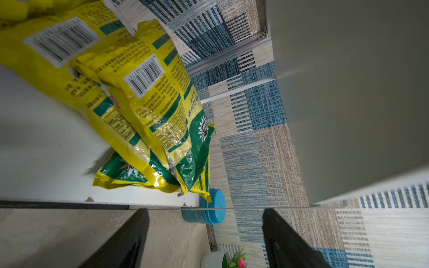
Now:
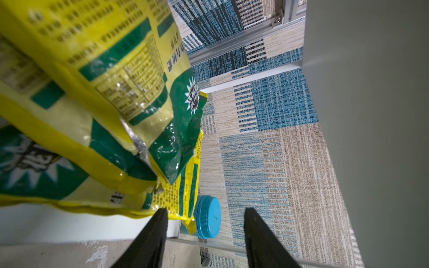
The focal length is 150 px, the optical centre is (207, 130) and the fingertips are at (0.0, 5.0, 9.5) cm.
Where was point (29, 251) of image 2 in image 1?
[88, 229]
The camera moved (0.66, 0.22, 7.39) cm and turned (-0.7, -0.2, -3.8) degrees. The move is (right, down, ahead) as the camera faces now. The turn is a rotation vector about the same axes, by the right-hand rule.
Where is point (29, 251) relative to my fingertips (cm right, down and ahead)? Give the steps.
Same point in image 1: (88, 229)
Lens distortion: small
Without the rotation = (88, 229) rotated by (0.7, 0.2, 3.8) degrees = (84, 218)
Parallax in x = 84 - 29 = 55 px
Pixels from centre = 84 - 207 = -123 px
Depth = (focal length · move right - pixels from centre · move ahead) / parallax = (150 · 0.66 - (-123) · 7.39) / 55 = (99 - (-908.97)) / 55 = 1007.97 / 55 = 18.3 cm
Right of the camera ≈ -21.8 cm
Down from the camera ≈ 14.0 cm
Offset = (right, down, depth) - fingertips = (-21.8, 14.0, 18.3) - (0.0, 5.0, 9.5) = (-21.8, 9.0, 8.8) cm
Is that point where the fingertips would close? no
